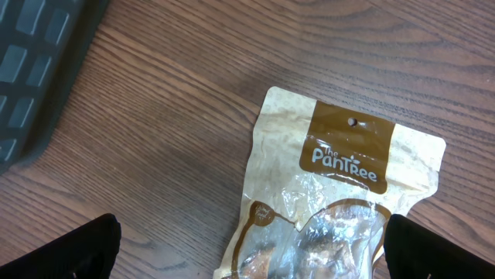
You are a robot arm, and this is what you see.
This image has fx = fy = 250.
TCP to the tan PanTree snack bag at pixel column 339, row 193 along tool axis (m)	0.087
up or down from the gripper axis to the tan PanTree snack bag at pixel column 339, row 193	down
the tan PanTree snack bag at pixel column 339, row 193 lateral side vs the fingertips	right
